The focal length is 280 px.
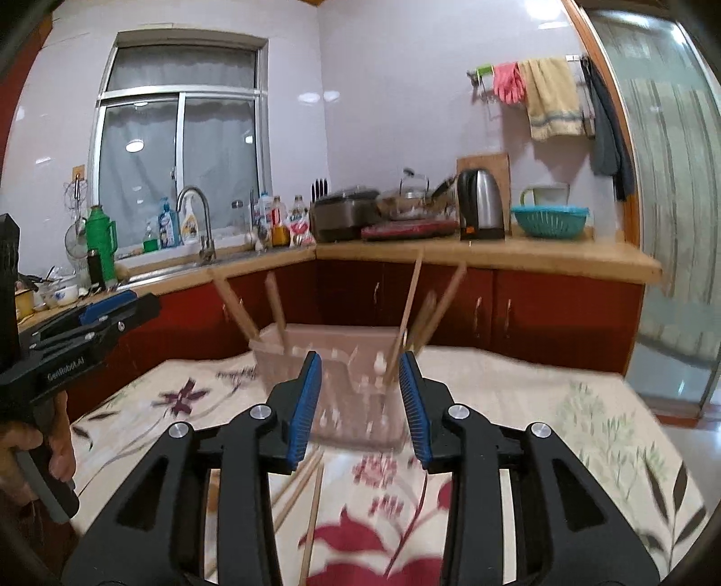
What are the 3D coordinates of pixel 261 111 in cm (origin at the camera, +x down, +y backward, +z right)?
(-117.4, -146.5, -65.6)

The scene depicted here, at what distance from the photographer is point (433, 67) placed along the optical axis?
105.0cm

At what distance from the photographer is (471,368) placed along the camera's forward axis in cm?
50.1

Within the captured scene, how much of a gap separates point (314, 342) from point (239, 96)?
1854 mm

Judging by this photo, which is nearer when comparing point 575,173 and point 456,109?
point 575,173

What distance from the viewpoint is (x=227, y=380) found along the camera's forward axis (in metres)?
0.498

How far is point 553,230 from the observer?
71.3 cm

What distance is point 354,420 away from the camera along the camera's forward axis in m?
0.299

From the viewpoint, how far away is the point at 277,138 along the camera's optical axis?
1499mm

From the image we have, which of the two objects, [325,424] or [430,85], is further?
[430,85]

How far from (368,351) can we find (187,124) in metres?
1.808

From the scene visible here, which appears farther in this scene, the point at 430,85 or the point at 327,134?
the point at 327,134

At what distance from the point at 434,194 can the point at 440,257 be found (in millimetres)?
303

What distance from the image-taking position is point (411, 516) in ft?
0.681

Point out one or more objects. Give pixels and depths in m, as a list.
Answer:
- flower-patterned tablecloth (541, 406): 0.328 m
- pale pink perforated utensil basket (334, 397): 0.296 m

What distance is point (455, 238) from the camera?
93.5cm

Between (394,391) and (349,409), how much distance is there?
5.8 cm

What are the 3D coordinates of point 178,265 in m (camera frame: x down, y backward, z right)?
(-0.124, -1.176, -0.919)
